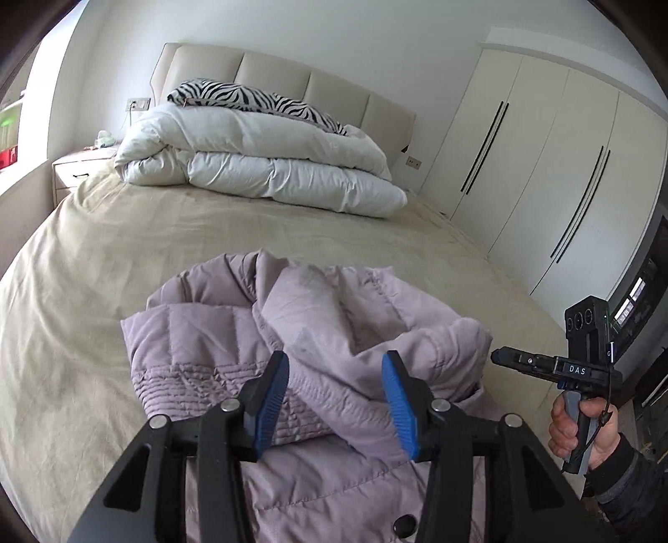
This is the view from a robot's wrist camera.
Distance of point (272, 501) from the lens? 14.3 centimetres.
Tell me the distance from the viewpoint to point (207, 254). 42.1 centimetres or so.
How far away from the viewer does point (475, 90) sit? Maybe 147.4 centimetres.
